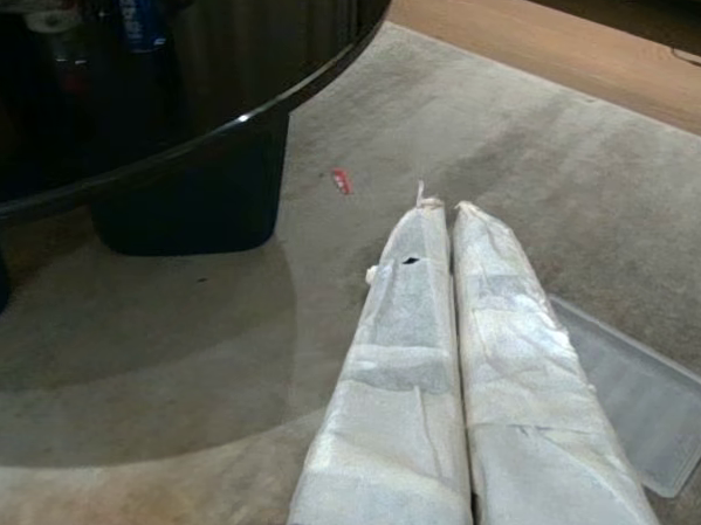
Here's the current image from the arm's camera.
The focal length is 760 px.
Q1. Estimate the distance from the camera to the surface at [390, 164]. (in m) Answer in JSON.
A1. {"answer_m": 1.26}

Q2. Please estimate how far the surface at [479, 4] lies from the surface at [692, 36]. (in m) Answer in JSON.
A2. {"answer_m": 0.47}

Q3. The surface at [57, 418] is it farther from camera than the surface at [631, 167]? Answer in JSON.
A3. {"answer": false}

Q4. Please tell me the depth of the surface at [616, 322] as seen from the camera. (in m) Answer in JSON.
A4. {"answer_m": 1.00}

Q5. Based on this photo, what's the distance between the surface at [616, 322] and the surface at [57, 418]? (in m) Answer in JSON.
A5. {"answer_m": 0.71}

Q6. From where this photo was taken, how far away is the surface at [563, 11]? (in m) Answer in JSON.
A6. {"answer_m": 1.71}

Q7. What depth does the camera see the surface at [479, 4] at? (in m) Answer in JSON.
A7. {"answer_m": 1.73}

